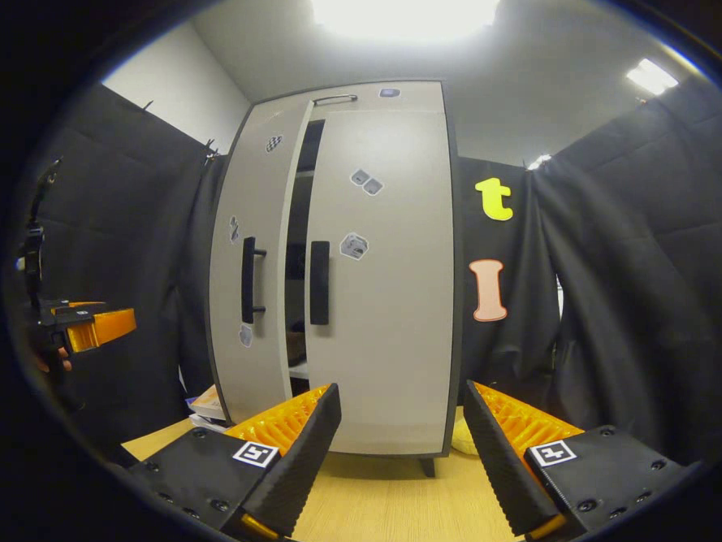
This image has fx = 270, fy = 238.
The distance between the lens and the surface at (608,307) is sixty-two centimetres.
The surface at (369,453) has a depth from the camera of forty-one centimetres.
Looking at the surface at (596,276) and the surface at (533,197), the one further back is the surface at (533,197).
The real-world distance between the surface at (476,101) and the surface at (596,276) is approximately one hundred thirty-nine centimetres.
By my estimate, the surface at (436,105) is forty-six centimetres from the camera.
The surface at (317,116) appears at a camera distance of fifty-three centimetres.
In camera coordinates, the surface at (476,101) has a depth of one hundred twenty centimetres.
The direct distance between the surface at (436,105) and the surface at (533,197) works out to one hundred six centimetres.
